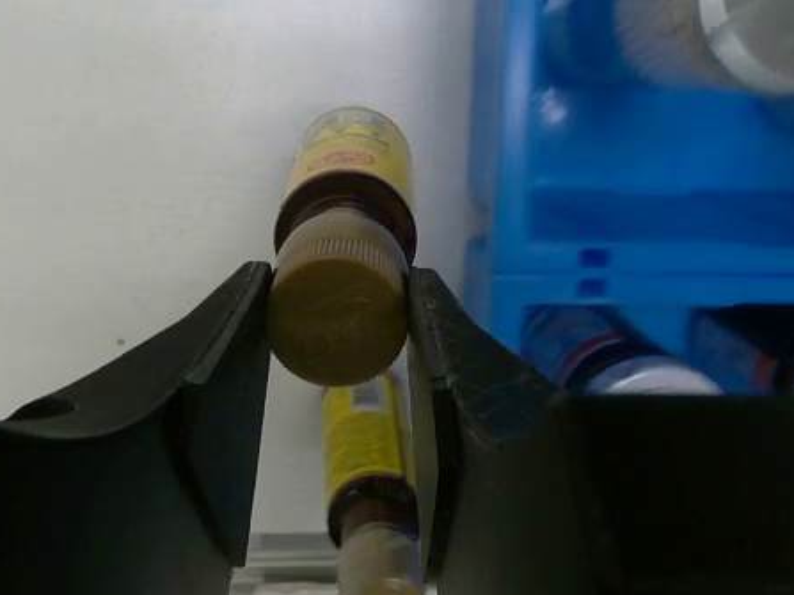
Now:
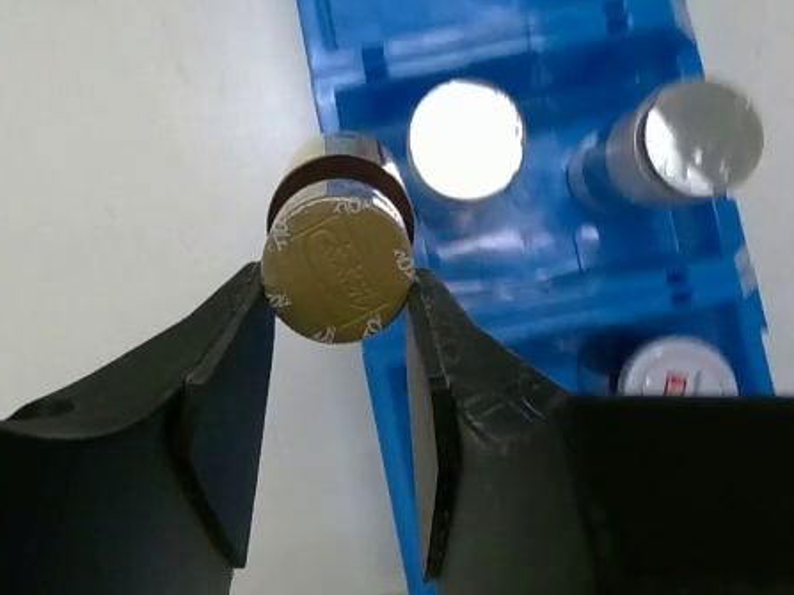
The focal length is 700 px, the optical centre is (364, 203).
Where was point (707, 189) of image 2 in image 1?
out of view
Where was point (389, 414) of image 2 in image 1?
hidden
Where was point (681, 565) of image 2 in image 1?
on the gripper
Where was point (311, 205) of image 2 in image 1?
moved
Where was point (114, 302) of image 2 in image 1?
[80, 95]
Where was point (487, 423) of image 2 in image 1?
on the gripper
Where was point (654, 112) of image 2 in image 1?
out of view
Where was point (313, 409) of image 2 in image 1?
hidden
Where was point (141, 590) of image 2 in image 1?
on the gripper
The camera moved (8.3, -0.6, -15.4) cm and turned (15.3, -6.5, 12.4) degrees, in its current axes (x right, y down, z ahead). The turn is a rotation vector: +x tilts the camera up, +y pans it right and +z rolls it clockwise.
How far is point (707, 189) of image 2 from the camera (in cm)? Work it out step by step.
In image 1: out of view, so can't triangulate
Depth by eye ~ 33.1 cm
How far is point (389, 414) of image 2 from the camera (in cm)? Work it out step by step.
In image 1: hidden, so can't triangulate
Depth by eye ~ 37.1 cm
